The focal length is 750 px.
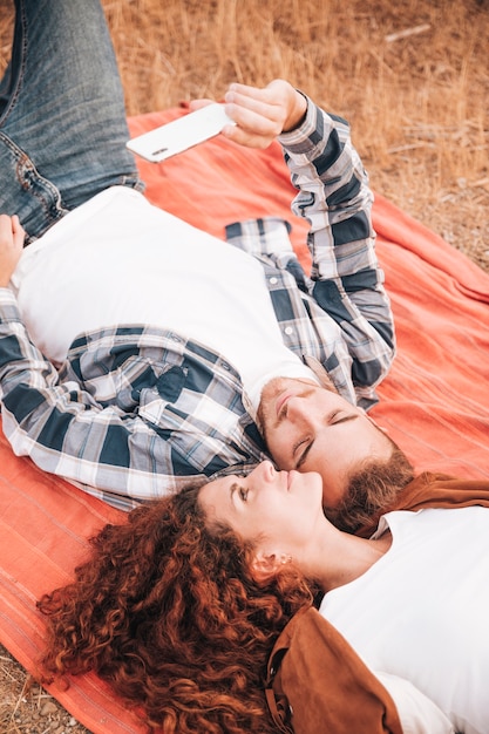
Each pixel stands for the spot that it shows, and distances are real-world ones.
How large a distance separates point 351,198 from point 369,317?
45 cm

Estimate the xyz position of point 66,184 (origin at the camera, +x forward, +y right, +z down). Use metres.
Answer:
(2.94, -0.70, -0.72)

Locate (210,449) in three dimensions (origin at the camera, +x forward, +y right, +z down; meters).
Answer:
(2.38, -0.11, 0.26)

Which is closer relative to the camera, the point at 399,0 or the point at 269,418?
the point at 269,418

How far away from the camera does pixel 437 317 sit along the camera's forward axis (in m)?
3.27

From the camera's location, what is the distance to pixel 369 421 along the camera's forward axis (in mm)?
2367

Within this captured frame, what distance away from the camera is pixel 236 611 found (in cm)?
195

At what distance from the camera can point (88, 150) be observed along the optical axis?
9.88 feet

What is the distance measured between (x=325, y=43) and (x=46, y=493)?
153 inches

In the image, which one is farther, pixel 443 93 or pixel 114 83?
pixel 443 93

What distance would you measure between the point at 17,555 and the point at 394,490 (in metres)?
1.17

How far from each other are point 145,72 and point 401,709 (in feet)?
14.1

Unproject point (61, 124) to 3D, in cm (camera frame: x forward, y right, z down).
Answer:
(294, -72, -95)

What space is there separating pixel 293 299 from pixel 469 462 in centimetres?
87

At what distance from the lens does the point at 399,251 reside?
3.45m

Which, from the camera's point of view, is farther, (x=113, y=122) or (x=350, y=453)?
(x=113, y=122)

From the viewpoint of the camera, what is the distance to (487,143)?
4340 mm

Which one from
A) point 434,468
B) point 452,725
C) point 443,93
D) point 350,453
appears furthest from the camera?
point 443,93

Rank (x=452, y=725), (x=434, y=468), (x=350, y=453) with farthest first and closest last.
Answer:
(x=434, y=468) > (x=350, y=453) > (x=452, y=725)

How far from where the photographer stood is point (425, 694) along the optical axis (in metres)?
1.81

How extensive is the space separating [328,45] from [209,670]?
14.4ft

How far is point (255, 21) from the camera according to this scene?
17.0ft

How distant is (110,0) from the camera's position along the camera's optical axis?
5223mm
